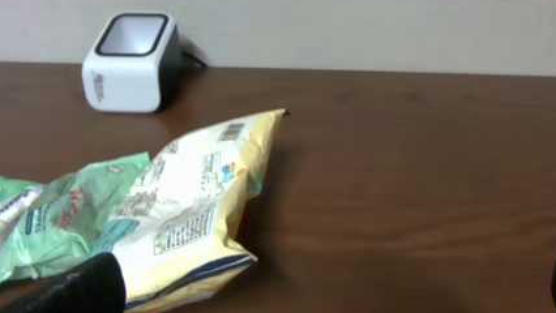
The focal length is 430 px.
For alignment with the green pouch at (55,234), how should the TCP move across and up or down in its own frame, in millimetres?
left by 181 millimetres, then down by 104 millimetres
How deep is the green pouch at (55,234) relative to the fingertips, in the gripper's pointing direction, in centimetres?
15 centimetres
